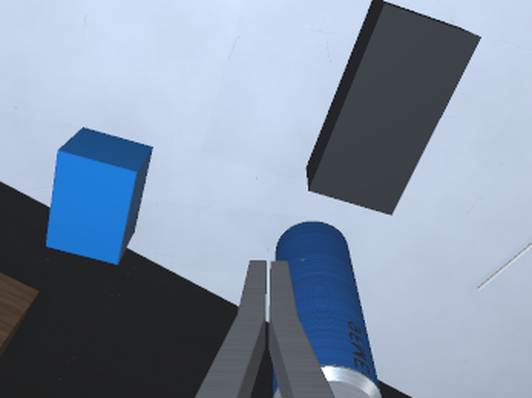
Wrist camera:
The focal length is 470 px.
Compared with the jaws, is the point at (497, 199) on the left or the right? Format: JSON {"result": "right"}
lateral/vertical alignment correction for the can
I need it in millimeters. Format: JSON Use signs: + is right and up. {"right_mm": 32, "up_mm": -93}
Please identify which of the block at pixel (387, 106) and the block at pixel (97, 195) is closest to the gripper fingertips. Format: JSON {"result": "block at pixel (387, 106)"}
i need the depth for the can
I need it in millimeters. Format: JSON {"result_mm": 243}
